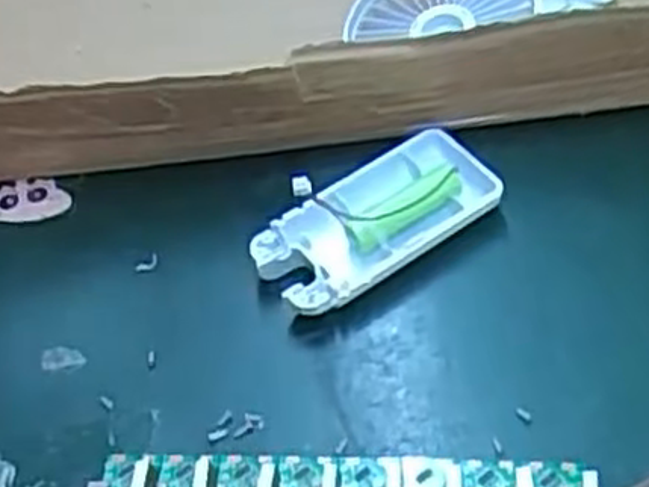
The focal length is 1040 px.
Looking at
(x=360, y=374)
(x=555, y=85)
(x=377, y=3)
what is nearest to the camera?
(x=360, y=374)

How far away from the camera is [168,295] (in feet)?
1.32

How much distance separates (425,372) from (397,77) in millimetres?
117

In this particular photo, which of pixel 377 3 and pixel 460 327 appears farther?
pixel 377 3

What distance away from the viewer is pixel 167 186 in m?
0.44

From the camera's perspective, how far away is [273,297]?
0.40 m

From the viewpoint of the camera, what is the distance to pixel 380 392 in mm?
365

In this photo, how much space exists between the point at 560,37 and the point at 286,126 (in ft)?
0.38

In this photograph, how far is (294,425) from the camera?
36.3 cm

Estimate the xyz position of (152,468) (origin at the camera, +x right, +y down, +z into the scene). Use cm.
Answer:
(-5.6, 7.2, 34.4)

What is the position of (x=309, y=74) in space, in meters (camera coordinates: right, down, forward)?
(-0.006, -0.066, 0.402)

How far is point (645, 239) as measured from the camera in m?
0.39

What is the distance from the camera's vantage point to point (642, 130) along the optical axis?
427 mm

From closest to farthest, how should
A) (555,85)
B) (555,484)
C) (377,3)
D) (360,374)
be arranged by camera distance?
1. (555,484)
2. (360,374)
3. (555,85)
4. (377,3)

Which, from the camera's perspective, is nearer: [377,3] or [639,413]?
[639,413]

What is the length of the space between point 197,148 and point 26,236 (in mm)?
78

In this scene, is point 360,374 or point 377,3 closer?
point 360,374

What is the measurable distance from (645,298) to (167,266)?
18.2 centimetres

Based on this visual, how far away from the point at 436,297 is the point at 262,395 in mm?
75

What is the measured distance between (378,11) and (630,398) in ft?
0.71

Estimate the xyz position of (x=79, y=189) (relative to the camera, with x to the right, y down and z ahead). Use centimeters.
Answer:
(-10.3, -2.3, 44.1)

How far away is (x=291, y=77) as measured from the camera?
39.8 cm

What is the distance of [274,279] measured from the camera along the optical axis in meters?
0.40
